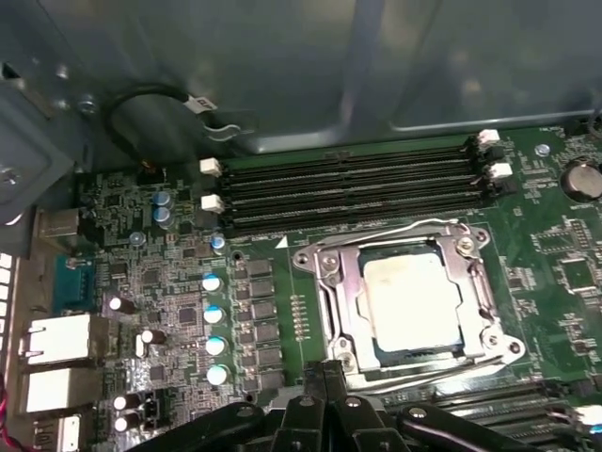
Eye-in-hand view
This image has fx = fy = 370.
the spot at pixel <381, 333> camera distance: 17.0 centimetres.
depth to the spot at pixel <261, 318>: 17.4 centimetres.
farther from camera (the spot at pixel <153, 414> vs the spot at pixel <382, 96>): The spot at pixel <382, 96>.
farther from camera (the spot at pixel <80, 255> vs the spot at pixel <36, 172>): The spot at pixel <80, 255>.
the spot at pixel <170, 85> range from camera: 15.5 centimetres.
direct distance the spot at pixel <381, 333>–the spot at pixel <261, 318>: 5.6 centimetres.
